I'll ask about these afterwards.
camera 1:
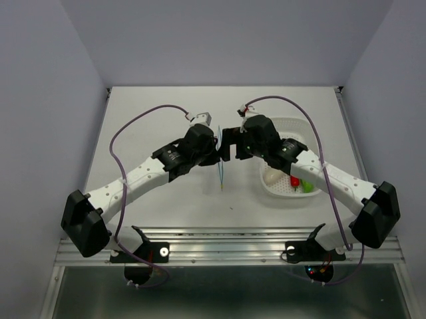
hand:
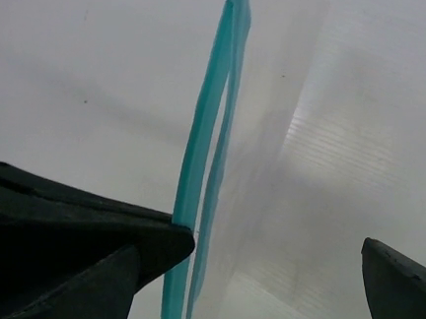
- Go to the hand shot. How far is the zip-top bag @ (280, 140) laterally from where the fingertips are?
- 2.2 cm right.
